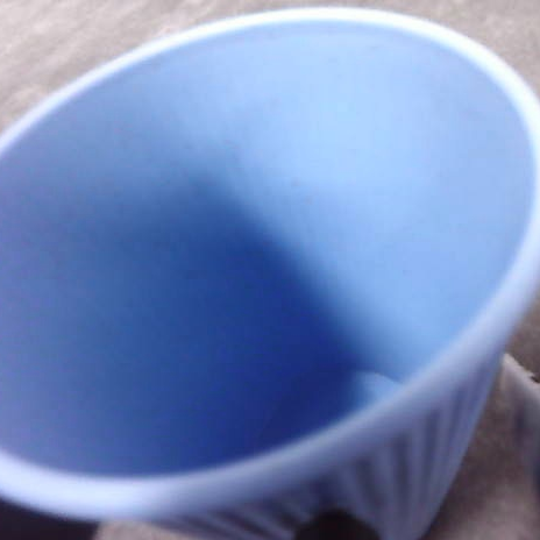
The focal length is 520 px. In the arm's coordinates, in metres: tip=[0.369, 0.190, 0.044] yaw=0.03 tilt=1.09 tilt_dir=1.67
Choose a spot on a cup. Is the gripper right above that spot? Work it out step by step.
Cup: at (247, 262)
Spot straight below the gripper: (337, 422)
Gap right in the image ≈ -0.017 m
Gap up in the image ≈ 0.016 m
Image right, in the arm's axes = (cos(yaw), sin(yaw)) = (cos(0.03), sin(0.03)) = (1.000, 0.030)
Image up, in the arm's axes = (-sin(yaw), cos(yaw)) = (-0.030, 1.000)
Move = gap right · image right + gap up · image up = -0.017 · (1.000, 0.030) + 0.016 · (-0.030, 1.000) = (-0.017, 0.015) m
New position = tip + move = (0.369, 0.190) + (-0.017, 0.015) = (0.352, 0.205) m
Distance to move = √((-0.017)² + 0.015²) = 0.023 m
Lined up (within 0.02 m)? 0.023 ≥ 0.02, so no
